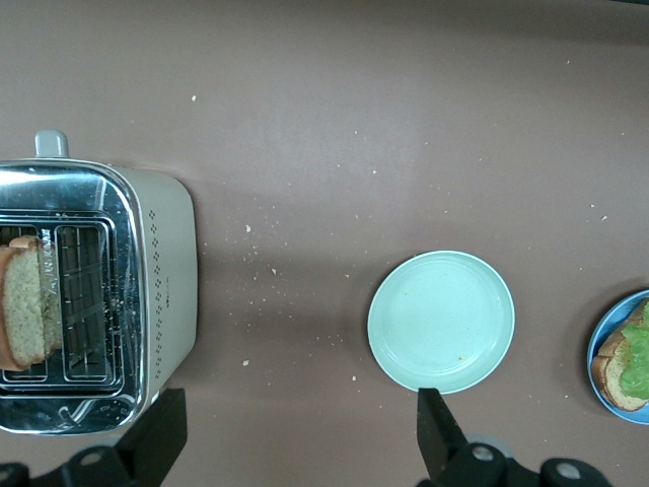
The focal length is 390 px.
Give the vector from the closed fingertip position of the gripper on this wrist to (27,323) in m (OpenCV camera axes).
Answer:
(-0.234, -0.001, 0.153)

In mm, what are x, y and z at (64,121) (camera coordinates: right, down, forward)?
(-333, -160, 491)

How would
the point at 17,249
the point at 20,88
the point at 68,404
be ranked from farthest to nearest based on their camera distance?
the point at 20,88, the point at 68,404, the point at 17,249

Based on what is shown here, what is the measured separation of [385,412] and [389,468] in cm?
8.9

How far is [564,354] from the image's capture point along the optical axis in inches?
22.05

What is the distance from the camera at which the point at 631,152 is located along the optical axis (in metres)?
0.525

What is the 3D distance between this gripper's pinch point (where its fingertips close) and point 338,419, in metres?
0.435

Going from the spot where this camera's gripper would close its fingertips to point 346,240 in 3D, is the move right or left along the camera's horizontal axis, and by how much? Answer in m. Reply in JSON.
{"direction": "right", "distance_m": 0.035}

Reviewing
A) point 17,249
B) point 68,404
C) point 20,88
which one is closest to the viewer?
point 17,249

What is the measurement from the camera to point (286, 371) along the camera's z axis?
1.791ft

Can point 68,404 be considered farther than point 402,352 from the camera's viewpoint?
No

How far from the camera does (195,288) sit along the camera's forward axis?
1.648 feet

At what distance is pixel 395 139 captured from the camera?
20.13 inches

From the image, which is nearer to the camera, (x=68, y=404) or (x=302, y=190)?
(x=68, y=404)

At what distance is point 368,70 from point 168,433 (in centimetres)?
47.8

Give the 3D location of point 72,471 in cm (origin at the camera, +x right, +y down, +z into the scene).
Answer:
(-6.5, 5.6, 9.9)

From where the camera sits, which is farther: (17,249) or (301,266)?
(301,266)

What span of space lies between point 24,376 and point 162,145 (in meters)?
0.296

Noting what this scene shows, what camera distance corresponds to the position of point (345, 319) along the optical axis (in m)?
0.540

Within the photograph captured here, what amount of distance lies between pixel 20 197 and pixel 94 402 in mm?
188

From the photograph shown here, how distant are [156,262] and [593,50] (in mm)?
590

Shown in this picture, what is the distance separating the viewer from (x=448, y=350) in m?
0.547

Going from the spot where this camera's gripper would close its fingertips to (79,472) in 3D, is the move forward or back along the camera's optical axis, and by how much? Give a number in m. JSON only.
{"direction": "back", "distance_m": 0.066}

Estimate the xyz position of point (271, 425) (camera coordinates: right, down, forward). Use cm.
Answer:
(-8.0, 25.2, 55.6)

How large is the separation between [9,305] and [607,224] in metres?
0.677

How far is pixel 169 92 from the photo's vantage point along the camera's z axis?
492mm

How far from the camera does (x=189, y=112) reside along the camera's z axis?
0.496 meters
